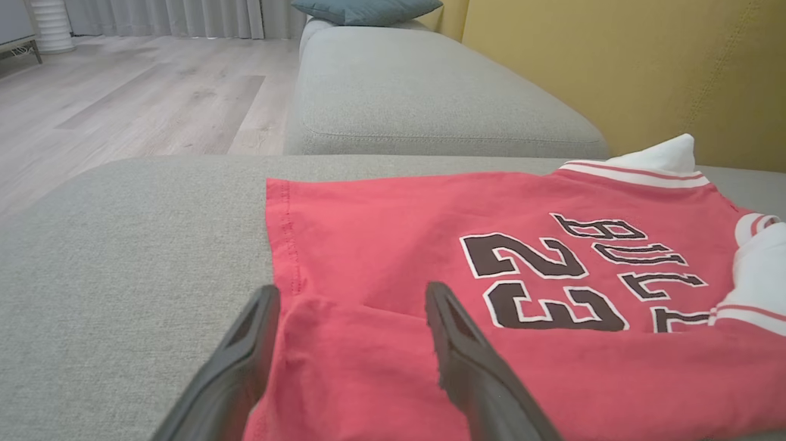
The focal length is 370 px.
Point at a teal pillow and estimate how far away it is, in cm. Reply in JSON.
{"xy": [375, 3], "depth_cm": 144.0}
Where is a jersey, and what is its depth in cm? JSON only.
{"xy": [644, 293], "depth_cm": 22.8}
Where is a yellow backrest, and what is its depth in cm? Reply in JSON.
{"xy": [685, 52], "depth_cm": 52.7}
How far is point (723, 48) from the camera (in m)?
0.48
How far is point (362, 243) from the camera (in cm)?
24.1
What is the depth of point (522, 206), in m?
0.30
